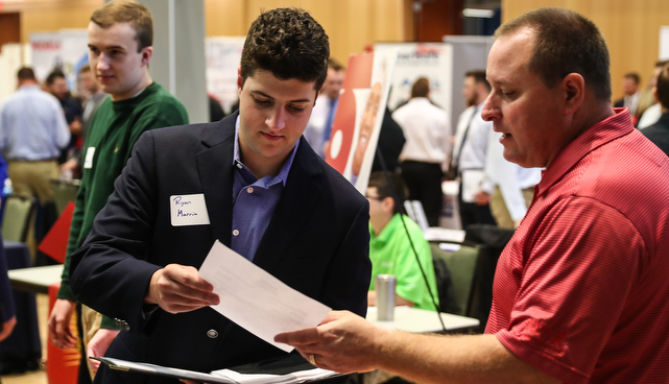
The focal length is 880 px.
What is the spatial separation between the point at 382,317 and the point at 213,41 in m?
9.10

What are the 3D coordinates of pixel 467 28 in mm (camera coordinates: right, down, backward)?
(2094, -2579, -13940)

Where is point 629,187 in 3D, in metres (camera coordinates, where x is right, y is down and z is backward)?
(0.44, -0.01, -1.30)

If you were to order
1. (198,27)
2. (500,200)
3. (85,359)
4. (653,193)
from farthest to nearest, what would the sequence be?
(500,200) > (198,27) > (85,359) > (653,193)

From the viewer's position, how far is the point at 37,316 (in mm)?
5428

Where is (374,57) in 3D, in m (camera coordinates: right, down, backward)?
(0.15, -0.51, -3.35)

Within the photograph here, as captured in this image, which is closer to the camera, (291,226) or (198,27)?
(291,226)

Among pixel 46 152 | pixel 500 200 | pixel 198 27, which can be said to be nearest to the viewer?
pixel 198 27

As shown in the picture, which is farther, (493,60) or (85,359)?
(85,359)

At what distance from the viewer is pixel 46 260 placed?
7298 mm

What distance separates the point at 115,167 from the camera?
263 centimetres

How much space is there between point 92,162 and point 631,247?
1932mm

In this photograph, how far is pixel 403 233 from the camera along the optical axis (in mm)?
3928

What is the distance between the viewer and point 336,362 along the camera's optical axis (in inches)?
55.2

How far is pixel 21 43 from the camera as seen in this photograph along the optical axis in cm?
1671

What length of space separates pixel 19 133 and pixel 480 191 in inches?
176

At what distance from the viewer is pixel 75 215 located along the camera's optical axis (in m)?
2.80

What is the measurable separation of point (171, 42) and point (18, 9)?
13.7 meters

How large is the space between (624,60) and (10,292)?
8.60m

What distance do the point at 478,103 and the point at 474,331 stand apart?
16.2 ft

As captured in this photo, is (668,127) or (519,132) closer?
(519,132)

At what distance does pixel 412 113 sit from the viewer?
863 cm

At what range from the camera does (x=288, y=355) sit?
1.72m
